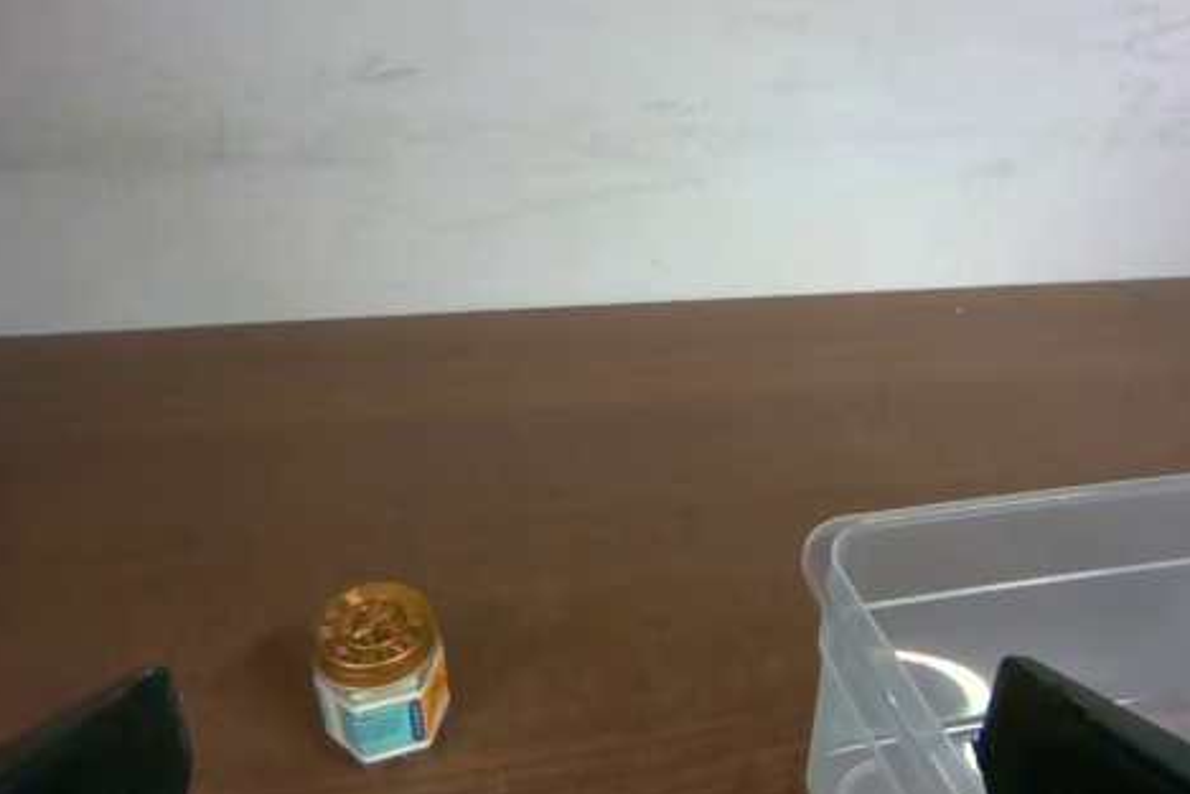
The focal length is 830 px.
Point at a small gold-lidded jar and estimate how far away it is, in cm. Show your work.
Position in the image: (377, 642)
Opposite edges: (360, 585), (399, 754)
Span in the image = √((399 - 360)² + (754 - 585)²) = 173 px
True span ≈ 5.8 cm
Depth = focal length · true span / span in the image = 830 · 5.8 / 173 = 27.8 cm
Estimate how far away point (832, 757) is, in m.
0.27
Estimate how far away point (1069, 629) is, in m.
0.28
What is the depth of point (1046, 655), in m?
0.29
